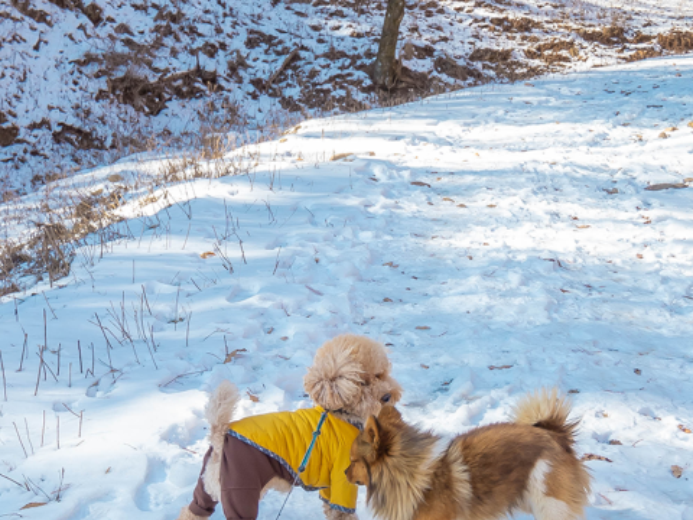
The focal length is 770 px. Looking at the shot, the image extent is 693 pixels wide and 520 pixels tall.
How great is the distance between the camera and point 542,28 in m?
22.8

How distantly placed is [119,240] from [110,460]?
422 centimetres

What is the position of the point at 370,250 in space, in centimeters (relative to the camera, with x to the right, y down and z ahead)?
(26, -9, 799)

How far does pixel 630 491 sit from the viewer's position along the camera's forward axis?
13.8ft

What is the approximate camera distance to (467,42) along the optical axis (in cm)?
2186

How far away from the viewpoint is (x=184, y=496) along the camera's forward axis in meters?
4.25

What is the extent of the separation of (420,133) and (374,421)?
33.1 feet

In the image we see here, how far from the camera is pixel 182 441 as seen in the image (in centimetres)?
474

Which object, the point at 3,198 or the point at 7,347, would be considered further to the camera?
the point at 3,198

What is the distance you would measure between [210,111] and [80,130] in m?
2.98

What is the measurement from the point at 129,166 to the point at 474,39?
11964 millimetres

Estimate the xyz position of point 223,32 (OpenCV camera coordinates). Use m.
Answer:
(-3.26, -6.06, 21.37)

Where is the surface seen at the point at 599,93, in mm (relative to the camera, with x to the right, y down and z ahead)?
(5333, -3482, 16033)

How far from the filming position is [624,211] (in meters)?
9.26

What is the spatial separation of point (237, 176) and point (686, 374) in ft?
21.1

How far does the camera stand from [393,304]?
6.83 m

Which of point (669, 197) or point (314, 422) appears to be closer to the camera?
point (314, 422)

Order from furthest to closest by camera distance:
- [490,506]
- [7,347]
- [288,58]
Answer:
[288,58] → [7,347] → [490,506]

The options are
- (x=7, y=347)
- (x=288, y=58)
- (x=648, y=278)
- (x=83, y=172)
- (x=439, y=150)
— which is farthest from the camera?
(x=288, y=58)

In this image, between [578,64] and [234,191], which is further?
[578,64]

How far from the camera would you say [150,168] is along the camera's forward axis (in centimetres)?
1324

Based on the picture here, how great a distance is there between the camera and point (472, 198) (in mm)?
9864

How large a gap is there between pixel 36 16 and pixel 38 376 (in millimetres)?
15851
